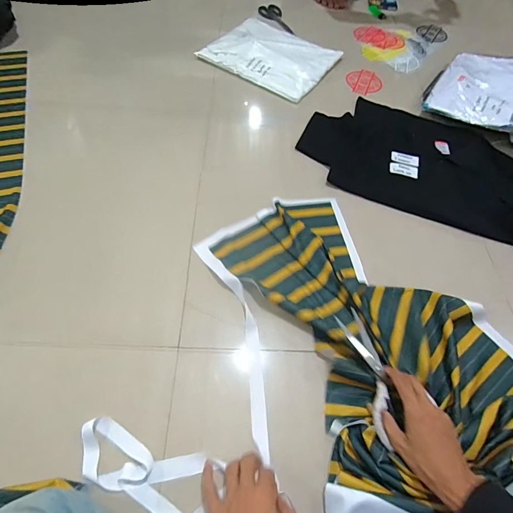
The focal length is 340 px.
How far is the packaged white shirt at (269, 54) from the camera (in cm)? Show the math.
Endpoints: (195, 55), (342, 52)
Real size ≈ 42.3 cm
Apparent size = sqrt((342 - 195)^2 + (55 - 52)^2) = 147 px
Distance = focal length * real size / apparent size = 340 * 42.3 / 147 = 97.8 cm
